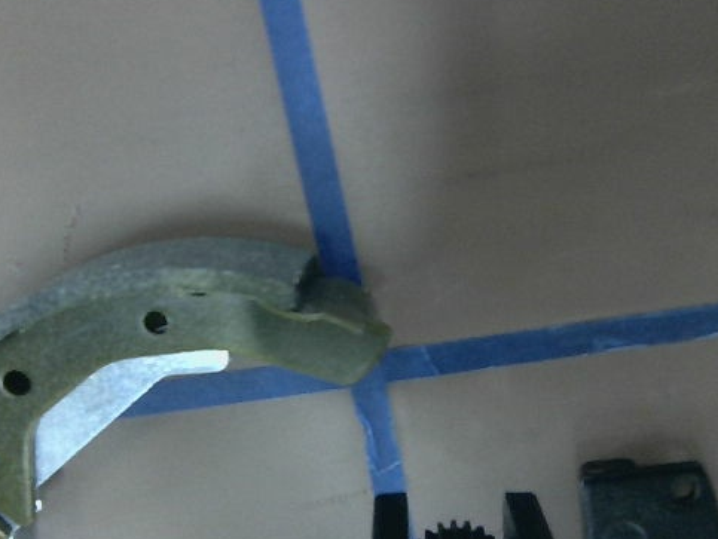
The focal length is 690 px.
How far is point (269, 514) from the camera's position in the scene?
209mm

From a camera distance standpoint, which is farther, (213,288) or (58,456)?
(58,456)

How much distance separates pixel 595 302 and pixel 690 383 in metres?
0.038

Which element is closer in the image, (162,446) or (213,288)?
(213,288)

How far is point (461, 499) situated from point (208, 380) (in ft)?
0.270

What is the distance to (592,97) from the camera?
0.171 metres

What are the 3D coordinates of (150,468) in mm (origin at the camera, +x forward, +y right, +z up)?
(207, -62, -59)

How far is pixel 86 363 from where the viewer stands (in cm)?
18.0

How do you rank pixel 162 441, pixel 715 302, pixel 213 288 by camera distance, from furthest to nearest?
pixel 162 441 → pixel 715 302 → pixel 213 288

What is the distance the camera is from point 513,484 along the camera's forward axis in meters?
0.201

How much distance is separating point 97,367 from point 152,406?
27mm

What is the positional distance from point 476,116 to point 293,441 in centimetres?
10.5

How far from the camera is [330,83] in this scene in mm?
175

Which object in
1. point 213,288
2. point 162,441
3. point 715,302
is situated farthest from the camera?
point 162,441

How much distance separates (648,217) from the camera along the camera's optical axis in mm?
178

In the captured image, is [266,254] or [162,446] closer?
[266,254]

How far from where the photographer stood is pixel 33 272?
0.193 meters

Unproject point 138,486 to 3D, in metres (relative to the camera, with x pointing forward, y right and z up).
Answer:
(0.209, -0.066, -0.065)

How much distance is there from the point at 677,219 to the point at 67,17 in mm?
162

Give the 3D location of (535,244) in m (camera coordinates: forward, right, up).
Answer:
(0.181, 0.047, 0.007)

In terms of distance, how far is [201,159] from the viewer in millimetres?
182

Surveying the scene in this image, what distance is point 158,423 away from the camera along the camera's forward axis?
20.3 cm

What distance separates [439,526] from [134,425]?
4.12 inches
